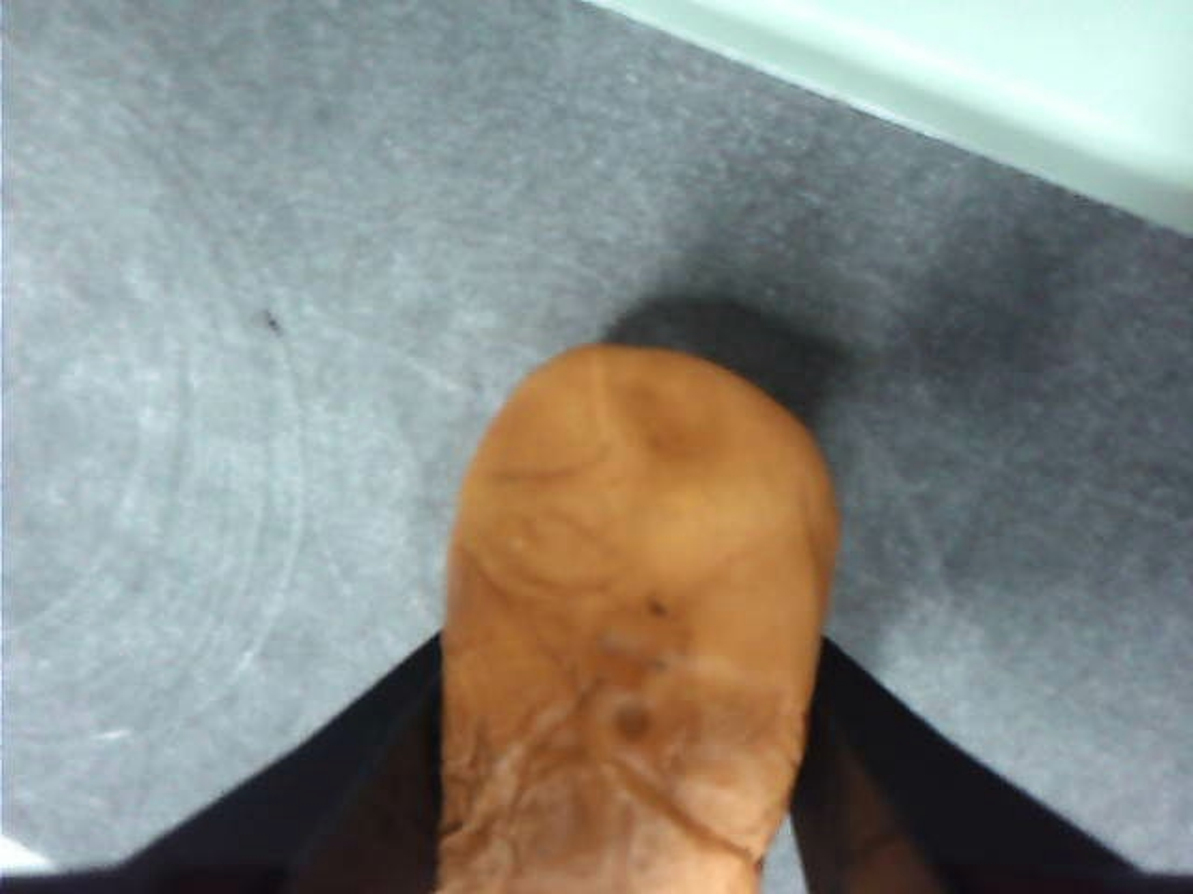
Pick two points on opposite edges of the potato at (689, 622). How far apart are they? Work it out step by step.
Real size ≈ 4.2 cm
Opposite edges: (446, 617), (823, 625)
Size in the image = √((823 − 446)² + (625 − 617)²) = 377 px
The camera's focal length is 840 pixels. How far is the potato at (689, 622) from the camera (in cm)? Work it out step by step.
Distance from the camera = focal length × real size ÷ size in the image = 840 × 4.2 ÷ 377 = 9.4 cm
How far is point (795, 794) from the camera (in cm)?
10.0
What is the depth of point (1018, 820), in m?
0.072
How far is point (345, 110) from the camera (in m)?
0.134
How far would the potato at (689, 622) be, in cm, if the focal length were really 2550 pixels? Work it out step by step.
Distance from the camera = focal length × real size ÷ size in the image = 2550 × 4.2 ÷ 377 = 28.4 cm
